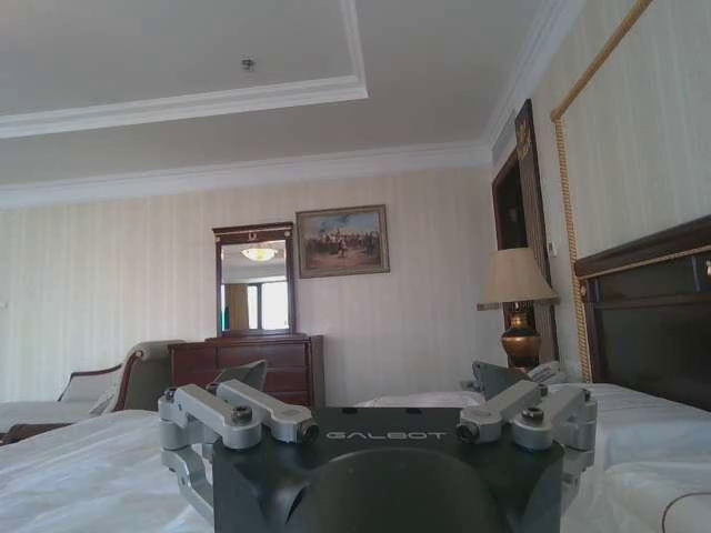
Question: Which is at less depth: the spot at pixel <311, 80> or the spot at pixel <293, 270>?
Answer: The spot at pixel <311, 80>.

